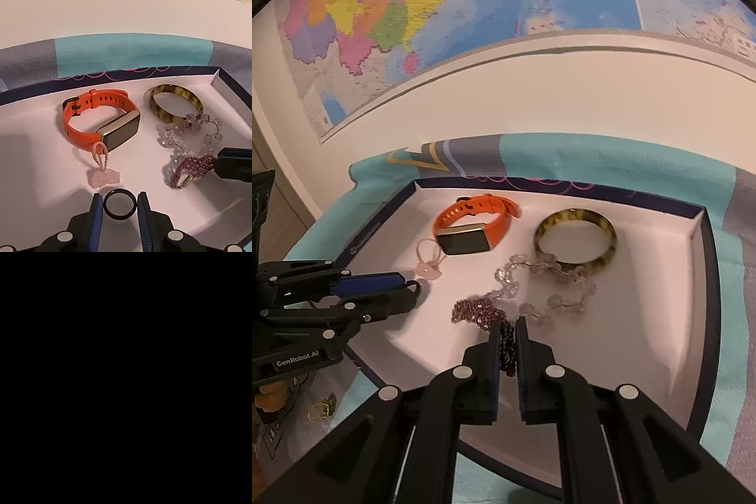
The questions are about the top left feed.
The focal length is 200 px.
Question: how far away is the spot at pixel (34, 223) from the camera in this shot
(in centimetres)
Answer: 10.8

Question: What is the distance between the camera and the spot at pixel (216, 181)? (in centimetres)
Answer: 15.4

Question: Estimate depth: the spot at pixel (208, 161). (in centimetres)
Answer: 15.3

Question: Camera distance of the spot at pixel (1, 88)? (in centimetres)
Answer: 21.0

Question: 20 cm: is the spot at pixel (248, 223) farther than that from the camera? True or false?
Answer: false

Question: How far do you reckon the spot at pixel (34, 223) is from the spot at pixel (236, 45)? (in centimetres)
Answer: 43.2

